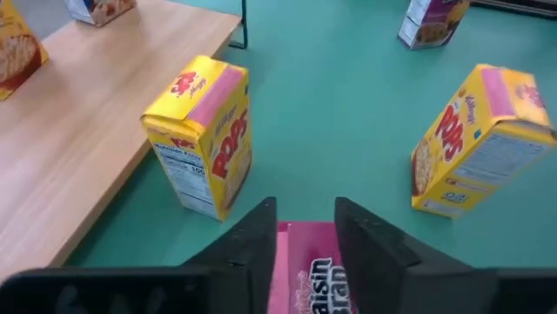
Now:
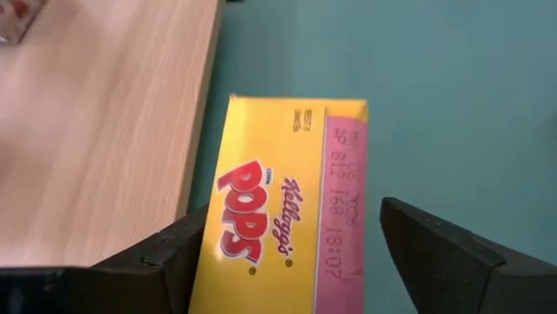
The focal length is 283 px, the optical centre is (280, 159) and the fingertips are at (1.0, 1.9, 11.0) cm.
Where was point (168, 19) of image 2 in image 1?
[192, 40]
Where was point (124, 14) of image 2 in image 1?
[167, 31]
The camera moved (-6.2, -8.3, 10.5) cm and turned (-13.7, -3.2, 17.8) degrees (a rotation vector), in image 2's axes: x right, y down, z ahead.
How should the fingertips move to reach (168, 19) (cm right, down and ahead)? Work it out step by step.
Match in image 1: (192, 40)
Lens distortion: small
With the camera's turn undone = (192, 40) rotated by (13.7, 3.2, -17.8) degrees = (152, -9)
Shift in y = -9 - 19 = -28 px
Pixels from centre = -9 - 159 = -168 px
Depth = (focal length * move down - pixels from centre * move ahead) / shift = (283 * (-8.3) - (-168) * 10.5) / (-28) = (-2348.9 - (-1764)) / (-28) = -584.9 / (-28) = 20.9 cm
Right of the camera ~ -8.4 cm
Down from the camera ~ -10.4 cm
From the fingertips = (right, down, depth) - fingertips = (-8.4, -10.4, 20.9) - (1.0, 1.9, 11.0) = (-9.4, -12.3, 9.9) cm
Between the fingers? no
